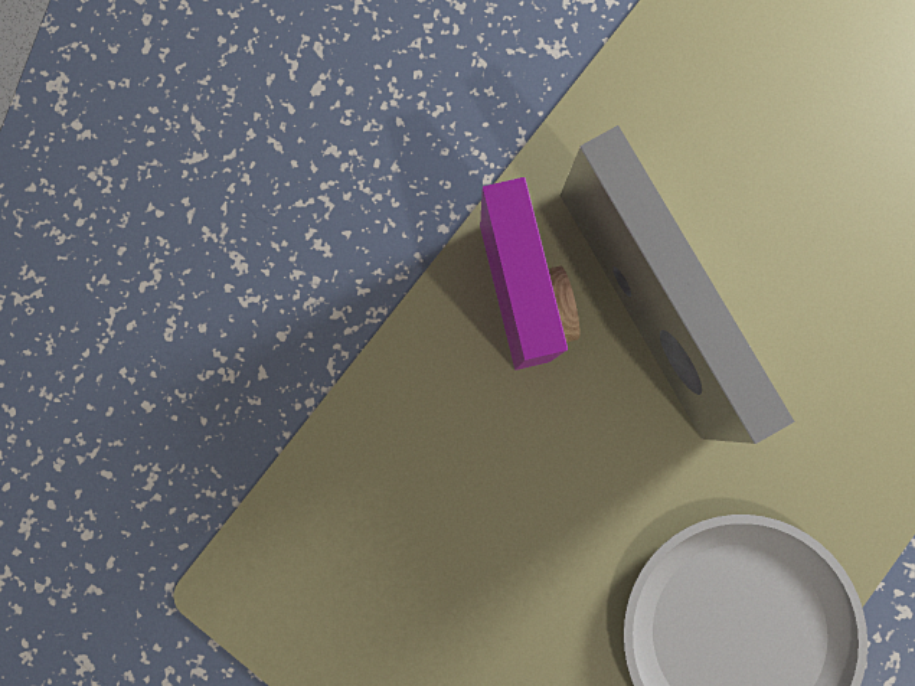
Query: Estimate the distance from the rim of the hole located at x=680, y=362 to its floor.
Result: ~8 millimeters
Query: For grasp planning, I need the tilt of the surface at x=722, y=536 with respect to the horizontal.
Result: ~25°
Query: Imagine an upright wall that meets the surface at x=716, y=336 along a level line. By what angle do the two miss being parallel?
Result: ~90°
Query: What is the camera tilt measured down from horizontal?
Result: ~85°
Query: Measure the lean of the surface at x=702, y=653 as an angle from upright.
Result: ~90°
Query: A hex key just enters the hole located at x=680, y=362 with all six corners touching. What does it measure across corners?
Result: ~38 millimeters
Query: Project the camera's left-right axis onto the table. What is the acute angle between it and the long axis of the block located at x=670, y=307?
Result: ~61°
